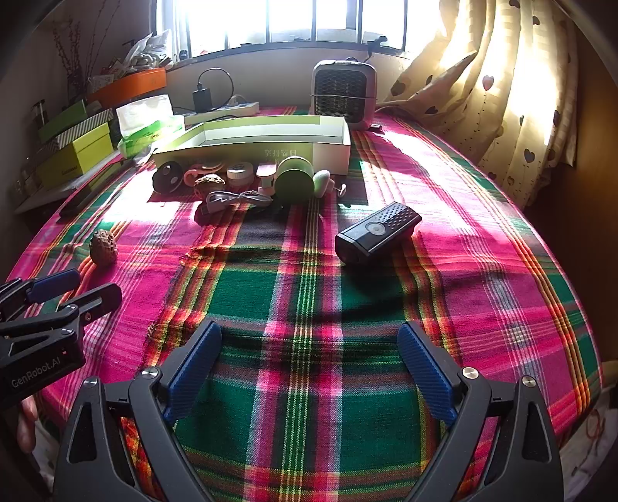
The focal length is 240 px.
Measured from the camera, pixel 379,381 is 98mm away.
Pixel 265,269 appears at a camera distance of 149mm.
The segment joining pixel 379,381 and pixel 402,252 has a length of 94mm.
Ranking pixel 385,363 and pixel 375,215 by depth, the farther comes out as pixel 375,215.
Measured from the camera, pixel 466,246 is 165mm away.
The distance from the camera to pixel 402,252 is 160mm.
From the viewpoint of this photo, pixel 277,294 is 136mm away.
